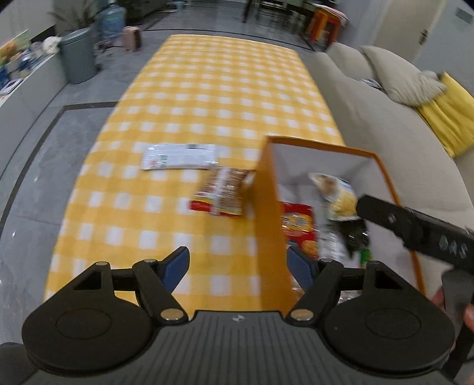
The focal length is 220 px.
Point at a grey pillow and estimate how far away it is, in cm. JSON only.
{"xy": [406, 79], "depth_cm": 77.1}
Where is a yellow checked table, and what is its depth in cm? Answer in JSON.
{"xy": [207, 98], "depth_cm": 52.1}
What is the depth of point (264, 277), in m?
0.277
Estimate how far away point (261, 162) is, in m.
0.322
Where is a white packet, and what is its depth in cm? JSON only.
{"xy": [179, 155], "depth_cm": 39.3}
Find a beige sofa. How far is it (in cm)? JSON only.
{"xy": [385, 118], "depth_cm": 68.6}
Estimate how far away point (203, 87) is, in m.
0.550
